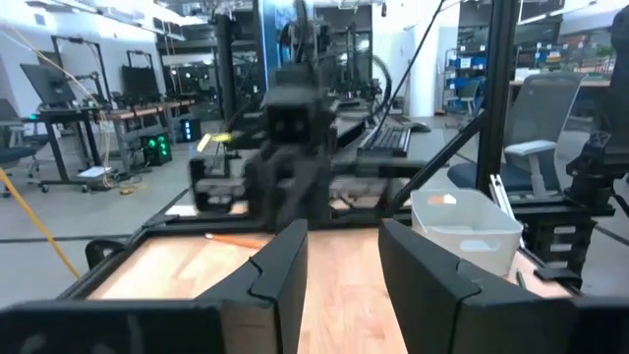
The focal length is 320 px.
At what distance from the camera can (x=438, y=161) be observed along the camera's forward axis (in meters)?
0.646

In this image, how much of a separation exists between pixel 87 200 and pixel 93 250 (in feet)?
11.726

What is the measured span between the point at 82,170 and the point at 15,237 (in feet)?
5.123

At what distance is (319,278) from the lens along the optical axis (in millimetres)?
518

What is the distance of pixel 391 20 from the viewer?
447.0 cm

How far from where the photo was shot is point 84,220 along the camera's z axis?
294.0 centimetres

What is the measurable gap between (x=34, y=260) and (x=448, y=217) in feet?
9.539

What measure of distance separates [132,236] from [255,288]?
2.284 feet

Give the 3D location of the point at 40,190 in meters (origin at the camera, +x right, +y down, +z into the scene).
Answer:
(-3.371, 0.128, 3.836)

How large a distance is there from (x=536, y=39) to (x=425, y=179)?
4.811 m

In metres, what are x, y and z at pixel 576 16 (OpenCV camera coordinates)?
(3.269, -2.060, 3.967)

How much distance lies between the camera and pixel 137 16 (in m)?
4.695

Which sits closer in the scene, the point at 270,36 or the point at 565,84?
the point at 270,36

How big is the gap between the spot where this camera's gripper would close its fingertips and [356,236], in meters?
0.553

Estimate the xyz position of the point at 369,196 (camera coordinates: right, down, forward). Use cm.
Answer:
(4.9, 1.6, 30.3)

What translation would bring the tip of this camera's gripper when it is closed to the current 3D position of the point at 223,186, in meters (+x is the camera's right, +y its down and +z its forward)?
(-0.097, -0.013, 0.187)

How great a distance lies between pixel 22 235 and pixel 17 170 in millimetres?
2320

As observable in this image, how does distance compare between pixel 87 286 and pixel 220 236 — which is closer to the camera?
pixel 87 286

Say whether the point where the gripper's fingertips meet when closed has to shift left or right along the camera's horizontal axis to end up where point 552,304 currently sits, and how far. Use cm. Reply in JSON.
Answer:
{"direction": "right", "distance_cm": 1.9}

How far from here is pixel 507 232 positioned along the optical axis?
466 millimetres

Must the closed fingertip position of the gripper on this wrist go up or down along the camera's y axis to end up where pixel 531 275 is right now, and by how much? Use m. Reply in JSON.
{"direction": "down", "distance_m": 0.133}

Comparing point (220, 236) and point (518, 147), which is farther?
point (518, 147)

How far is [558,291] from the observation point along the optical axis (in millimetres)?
459

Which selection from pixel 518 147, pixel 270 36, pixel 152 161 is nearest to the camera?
pixel 270 36

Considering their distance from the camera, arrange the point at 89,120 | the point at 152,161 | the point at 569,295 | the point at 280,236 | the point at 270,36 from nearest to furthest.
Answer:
the point at 280,236, the point at 569,295, the point at 270,36, the point at 89,120, the point at 152,161

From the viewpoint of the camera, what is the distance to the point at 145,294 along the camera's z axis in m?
0.494

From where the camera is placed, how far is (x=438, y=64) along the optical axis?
5.003 metres
